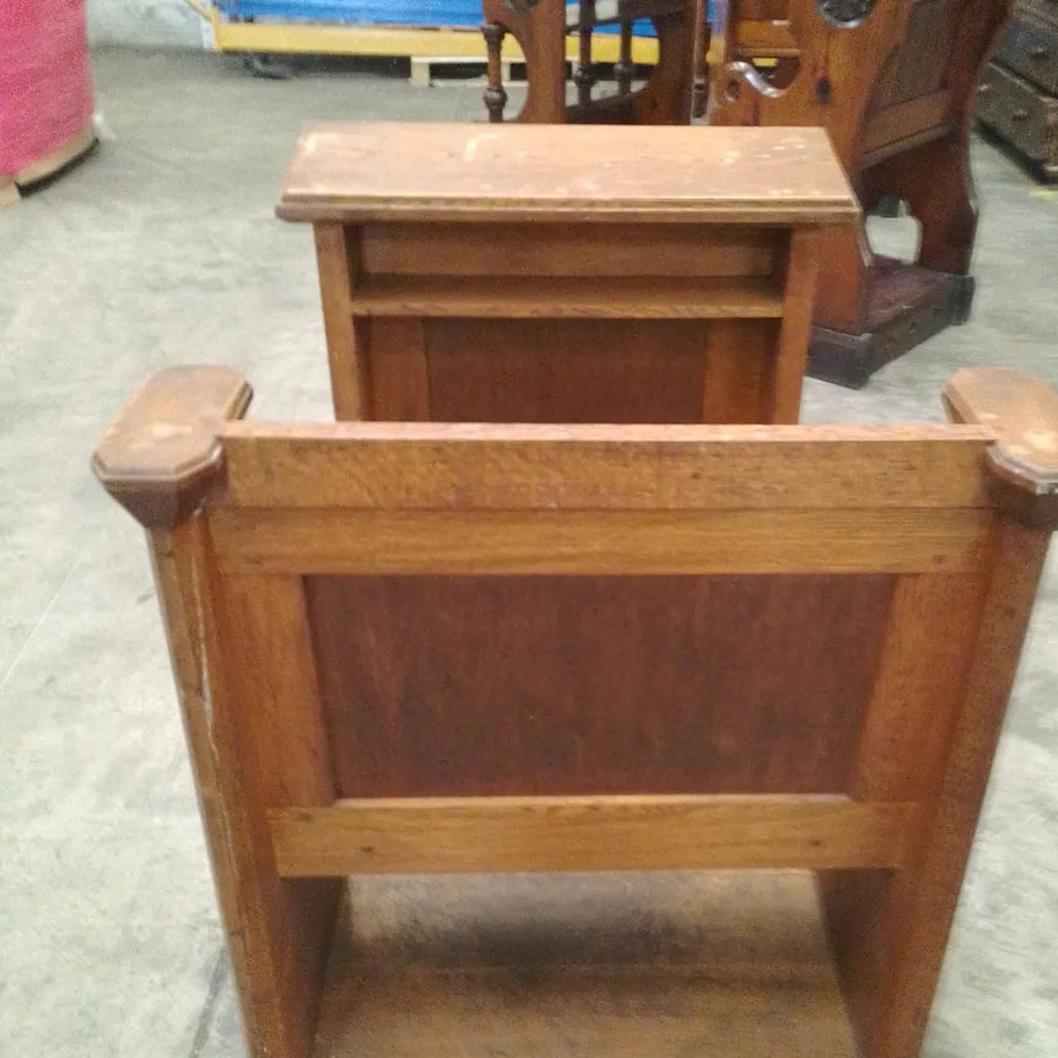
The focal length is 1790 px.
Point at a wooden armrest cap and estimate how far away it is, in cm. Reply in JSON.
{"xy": [1031, 442], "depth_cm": 133.3}
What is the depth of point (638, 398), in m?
2.215
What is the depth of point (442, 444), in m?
1.303
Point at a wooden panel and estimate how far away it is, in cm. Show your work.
Pixel: (599, 540)
Edge pixels: (219, 540), (986, 534)
Size in pixels = √((986 - 219)² + (540 - 534)²) = 767 px
Actual size ≈ 58.7 cm
Depth = focal length × actual size / size in pixels = 1790 × 58.7 / 767 = 137.0 cm
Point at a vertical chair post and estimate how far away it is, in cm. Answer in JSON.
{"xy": [210, 675], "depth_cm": 139.3}
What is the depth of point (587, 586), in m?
1.415
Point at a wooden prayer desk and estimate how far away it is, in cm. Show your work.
Pixel: (568, 270)
Edge pixels: (323, 265), (814, 270)
Size in pixels = √((814 - 323)² + (270 - 265)²) = 491 px
Actual size ≈ 57.0 cm
Depth = focal length × actual size / size in pixels = 1790 × 57.0 / 491 = 207.8 cm
